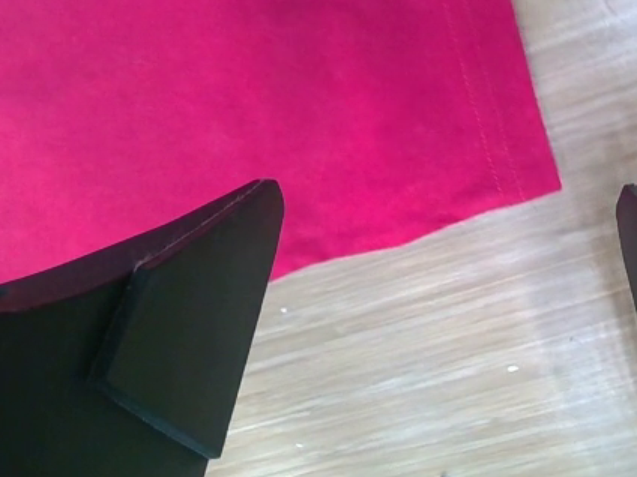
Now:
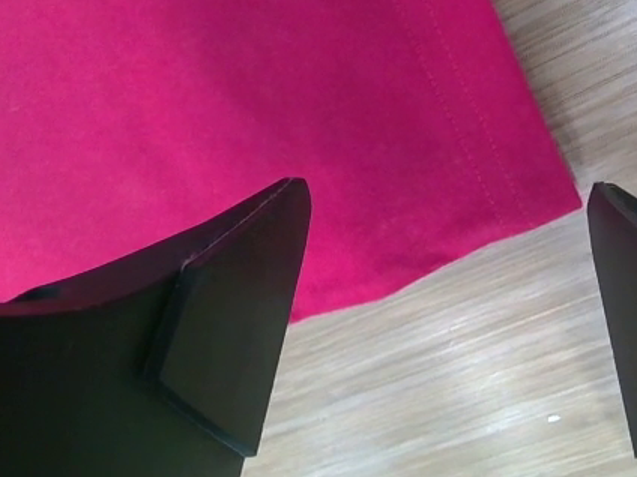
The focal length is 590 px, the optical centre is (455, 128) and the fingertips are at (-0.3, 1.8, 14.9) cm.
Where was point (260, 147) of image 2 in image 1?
[326, 116]
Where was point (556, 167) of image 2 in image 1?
[547, 157]
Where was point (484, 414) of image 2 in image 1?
[457, 360]
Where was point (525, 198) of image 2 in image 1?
[521, 178]
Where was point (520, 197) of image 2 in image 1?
[518, 177]
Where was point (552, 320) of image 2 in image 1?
[523, 282]
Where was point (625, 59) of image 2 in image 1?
[605, 84]
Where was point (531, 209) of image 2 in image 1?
[524, 187]
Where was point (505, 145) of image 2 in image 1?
[512, 136]
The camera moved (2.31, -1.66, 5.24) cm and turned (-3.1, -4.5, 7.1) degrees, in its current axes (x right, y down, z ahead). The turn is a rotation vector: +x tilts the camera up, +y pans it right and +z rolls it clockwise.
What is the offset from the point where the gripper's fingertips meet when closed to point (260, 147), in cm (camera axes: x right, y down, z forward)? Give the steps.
Same point in image 1: (326, 116)
Lens distortion: small
Corrected for the turn = (326, 116) rotated by (3.1, 4.5, -7.1) degrees = (371, 97)
Shift in x = 371 − 260 = 111 px
Pixels from centre = 371 − 455 = -84 px
Depth = (focal length × move right − pixels from centre × move ahead) ÷ shift = (590 × 2.31 − (-84) × 5.24) ÷ 111 = (1362.9 − (-440.16)) ÷ 111 = 1803.06 ÷ 111 = 16.2 cm
Right of the camera = (x − centre x) × depth ÷ focal length = (260 − 455) × 16.2 ÷ 590 = -5.4 cm
Down from the camera = (y − centre y) × depth ÷ focal length = (147 − 128) × 16.2 ÷ 590 = 0.5 cm
From the fingertips = (right, down, depth) − fingertips = (-5.4, 0.5, 16.2) − (-0.3, 1.8, 14.9) = (-5.1, -1.3, 1.3) cm
Between the fingers? no
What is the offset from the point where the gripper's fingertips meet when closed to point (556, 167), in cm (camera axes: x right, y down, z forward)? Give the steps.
Same point in image 1: (547, 157)
Lens distortion: small
Corrected for the turn = (547, 157) rotated by (3.1, 4.5, -7.1) degrees = (596, 111)
Shift in y = 111 − 167 = -56 px
Pixels from centre = 111 − 128 = -17 px
Depth = (focal length × move down − pixels from centre × move ahead) ÷ shift = (590 × (-1.66) − (-17) × 5.24) ÷ (-56) = (-979.4 − (-89.08)) ÷ (-56) = -890.32 ÷ (-56) = 15.9 cm
Right of the camera = (x − centre x) × depth ÷ focal length = (556 − 455) × 15.9 ÷ 590 = 2.7 cm
Down from the camera = (y − centre y) × depth ÷ focal length = (167 − 128) × 15.9 ÷ 590 = 1.1 cm
From the fingertips = (right, down, depth) − fingertips = (2.7, 1.1, 15.9) − (-0.3, 1.8, 14.9) = (3.0, -0.7, 1.0) cm
Between the fingers? maybe
